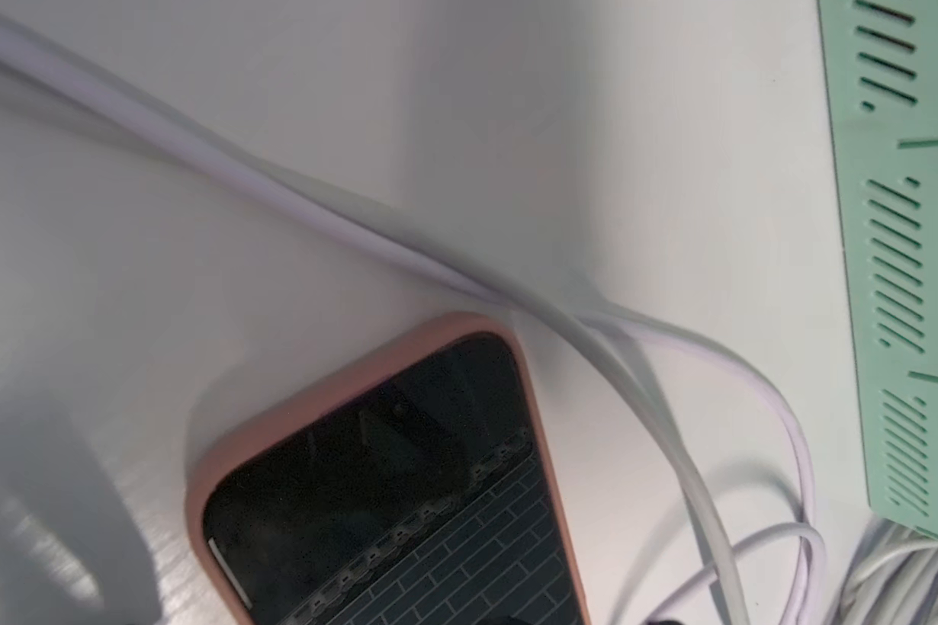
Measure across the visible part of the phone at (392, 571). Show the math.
True span ≈ 8.1 cm
Edge pixels: (232, 612), (565, 528)
Span in the image = √((565 - 232)² + (612 - 528)²) = 343 px
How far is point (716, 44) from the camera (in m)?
0.129
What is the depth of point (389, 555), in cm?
11.1
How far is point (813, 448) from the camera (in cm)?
19.7
